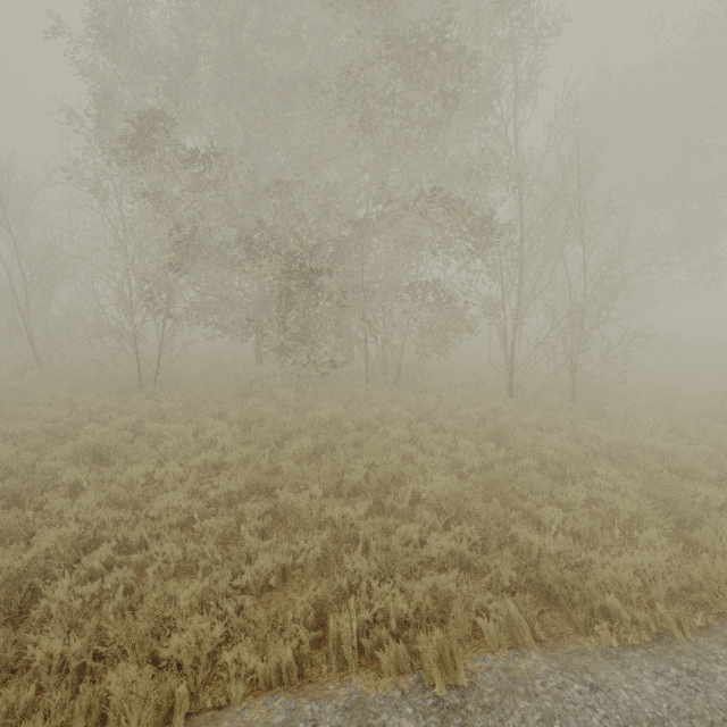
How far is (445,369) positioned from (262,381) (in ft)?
25.1

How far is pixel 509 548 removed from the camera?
522 cm

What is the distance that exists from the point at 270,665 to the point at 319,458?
493 cm

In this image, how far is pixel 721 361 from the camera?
17.7 metres

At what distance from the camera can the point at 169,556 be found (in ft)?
16.1

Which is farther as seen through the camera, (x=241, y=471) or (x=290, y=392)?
(x=290, y=392)

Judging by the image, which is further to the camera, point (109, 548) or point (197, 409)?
point (197, 409)

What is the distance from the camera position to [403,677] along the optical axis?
3461 mm

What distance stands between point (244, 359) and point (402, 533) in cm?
1261

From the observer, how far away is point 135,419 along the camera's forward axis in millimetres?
9602

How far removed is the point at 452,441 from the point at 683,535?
456 centimetres

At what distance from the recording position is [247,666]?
373cm

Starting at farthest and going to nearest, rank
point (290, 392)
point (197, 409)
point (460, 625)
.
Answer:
1. point (290, 392)
2. point (197, 409)
3. point (460, 625)

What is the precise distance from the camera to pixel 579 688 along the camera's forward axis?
10.4 feet

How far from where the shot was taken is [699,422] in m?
9.49

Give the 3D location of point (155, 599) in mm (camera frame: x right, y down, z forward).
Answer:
(-2424, 2741, 4227)

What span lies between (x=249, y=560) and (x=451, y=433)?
17.6 ft

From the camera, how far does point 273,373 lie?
13977 mm

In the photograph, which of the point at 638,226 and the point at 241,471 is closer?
the point at 241,471

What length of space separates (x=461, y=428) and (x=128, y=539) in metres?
7.08

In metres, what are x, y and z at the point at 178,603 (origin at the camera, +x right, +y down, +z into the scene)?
(-2.03, 2.65, 4.00)

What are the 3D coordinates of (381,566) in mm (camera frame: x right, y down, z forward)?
(228, 2623, 4703)

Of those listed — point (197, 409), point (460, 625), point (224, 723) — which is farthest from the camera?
point (197, 409)
